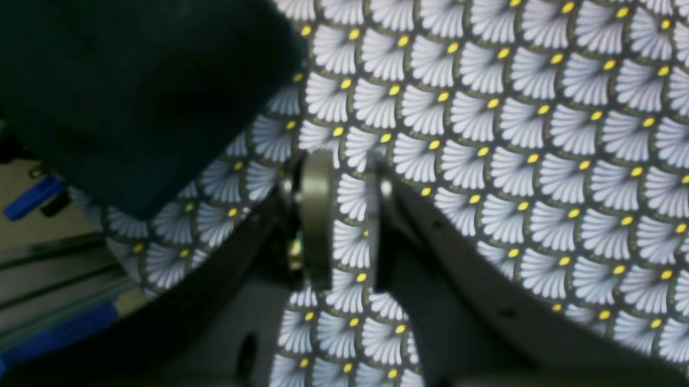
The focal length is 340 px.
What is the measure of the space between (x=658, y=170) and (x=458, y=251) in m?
0.197

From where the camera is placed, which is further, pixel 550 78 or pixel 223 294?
pixel 550 78

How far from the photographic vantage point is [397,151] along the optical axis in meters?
0.196

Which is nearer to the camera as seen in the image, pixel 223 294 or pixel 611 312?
pixel 223 294

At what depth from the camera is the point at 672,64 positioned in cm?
18.6

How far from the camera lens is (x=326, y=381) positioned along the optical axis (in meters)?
0.208

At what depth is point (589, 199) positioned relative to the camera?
0.193 m

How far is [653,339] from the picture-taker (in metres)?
0.196

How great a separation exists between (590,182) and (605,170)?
0.034 feet

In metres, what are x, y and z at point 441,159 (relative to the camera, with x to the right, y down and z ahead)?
(0.056, -0.020, 0.196)

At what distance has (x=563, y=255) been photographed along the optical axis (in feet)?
0.642

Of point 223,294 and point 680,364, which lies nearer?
point 223,294

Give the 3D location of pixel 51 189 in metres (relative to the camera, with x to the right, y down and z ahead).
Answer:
(-0.209, -0.003, 0.243)

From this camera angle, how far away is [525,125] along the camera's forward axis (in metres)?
0.192

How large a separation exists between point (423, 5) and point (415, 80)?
0.042 m

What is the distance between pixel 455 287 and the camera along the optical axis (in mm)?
62

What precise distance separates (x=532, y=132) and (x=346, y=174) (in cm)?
10.8

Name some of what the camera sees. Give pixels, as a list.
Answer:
- T-shirt [130,85]
